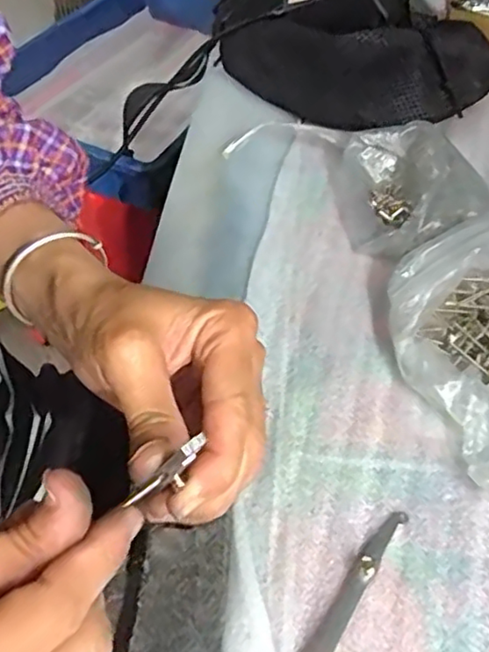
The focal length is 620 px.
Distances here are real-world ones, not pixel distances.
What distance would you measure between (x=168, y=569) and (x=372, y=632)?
0.10 meters

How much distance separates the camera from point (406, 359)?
1.182ft

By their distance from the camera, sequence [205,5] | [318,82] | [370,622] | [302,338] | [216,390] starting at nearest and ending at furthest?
[216,390], [370,622], [302,338], [318,82], [205,5]

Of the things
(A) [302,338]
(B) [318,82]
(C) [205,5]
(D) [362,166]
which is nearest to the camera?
(A) [302,338]

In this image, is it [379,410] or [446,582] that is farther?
[379,410]

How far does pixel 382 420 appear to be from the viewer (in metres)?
0.35

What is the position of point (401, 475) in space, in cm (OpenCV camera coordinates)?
(8.3, 7.8, 33.0)

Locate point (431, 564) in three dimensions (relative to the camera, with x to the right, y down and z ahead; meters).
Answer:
(0.089, 0.113, 0.301)

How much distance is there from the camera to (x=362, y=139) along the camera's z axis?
0.47 m

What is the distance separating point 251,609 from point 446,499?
0.12 meters

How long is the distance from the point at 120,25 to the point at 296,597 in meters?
0.93

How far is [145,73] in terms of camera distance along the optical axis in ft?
3.22

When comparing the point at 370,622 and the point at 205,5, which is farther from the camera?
the point at 205,5

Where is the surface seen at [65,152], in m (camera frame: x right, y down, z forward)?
(-0.107, -0.104, 0.369)

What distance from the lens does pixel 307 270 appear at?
1.379 ft

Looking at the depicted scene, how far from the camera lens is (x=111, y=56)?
98.3 centimetres

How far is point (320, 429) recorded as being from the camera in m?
0.34

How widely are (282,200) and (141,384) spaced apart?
0.27 meters

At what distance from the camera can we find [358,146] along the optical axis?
0.46 m

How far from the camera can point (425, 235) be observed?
42.7 cm

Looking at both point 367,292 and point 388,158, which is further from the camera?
point 388,158

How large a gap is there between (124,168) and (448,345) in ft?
1.30

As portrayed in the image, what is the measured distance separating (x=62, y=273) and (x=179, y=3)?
790 mm
